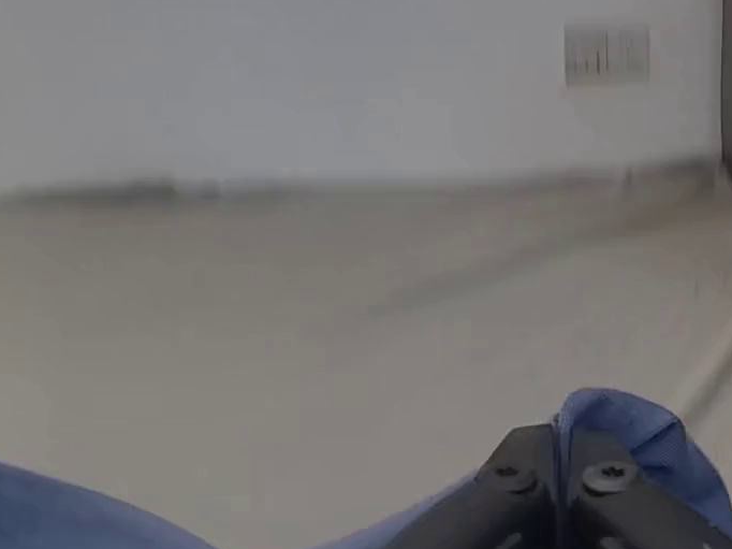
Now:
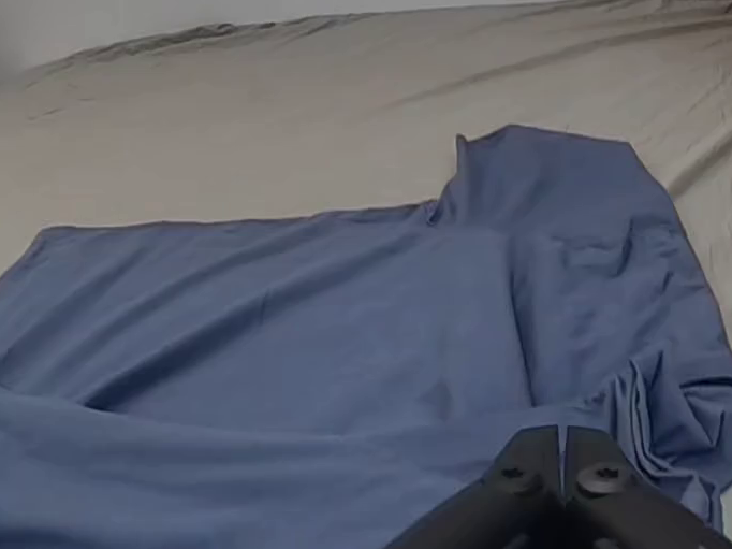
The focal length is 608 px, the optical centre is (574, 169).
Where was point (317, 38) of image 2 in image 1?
[260, 213]
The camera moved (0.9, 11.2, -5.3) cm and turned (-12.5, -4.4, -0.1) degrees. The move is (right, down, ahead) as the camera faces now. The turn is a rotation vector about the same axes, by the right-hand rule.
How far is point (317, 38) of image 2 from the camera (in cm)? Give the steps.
In image 1: (260, 213)
Lens distortion: too large to triangulate
Depth by eye ≈ 114.3 cm
